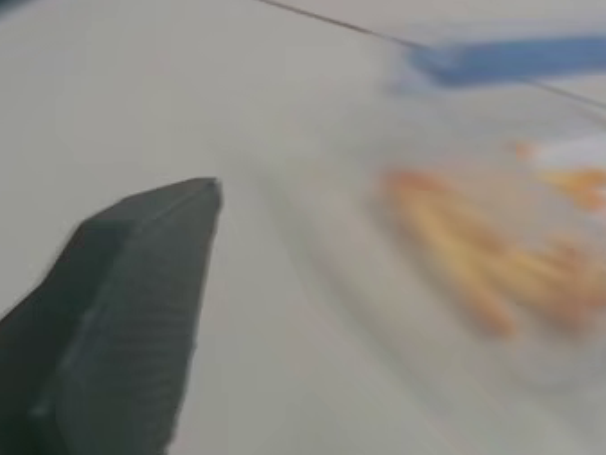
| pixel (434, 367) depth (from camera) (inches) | 7.8 |
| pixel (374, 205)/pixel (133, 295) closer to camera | pixel (133, 295) |
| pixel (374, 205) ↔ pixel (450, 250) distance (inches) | 1.2 |
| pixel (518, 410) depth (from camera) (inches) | 7.5 |
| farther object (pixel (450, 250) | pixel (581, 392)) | pixel (450, 250) |
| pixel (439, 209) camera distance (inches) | 10.0 |
